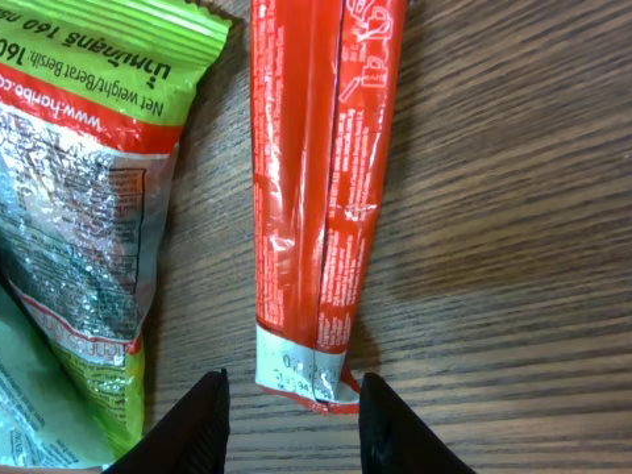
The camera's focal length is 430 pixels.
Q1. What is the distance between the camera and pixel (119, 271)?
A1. 11.6 centimeters

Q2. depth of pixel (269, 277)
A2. 10.2 centimeters

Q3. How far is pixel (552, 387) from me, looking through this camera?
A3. 10.8 centimeters

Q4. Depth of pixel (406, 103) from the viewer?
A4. 9.1 centimeters

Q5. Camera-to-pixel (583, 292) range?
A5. 9.6 centimeters

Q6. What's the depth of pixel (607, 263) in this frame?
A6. 9.2 centimeters

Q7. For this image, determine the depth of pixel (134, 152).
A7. 9.6 centimeters

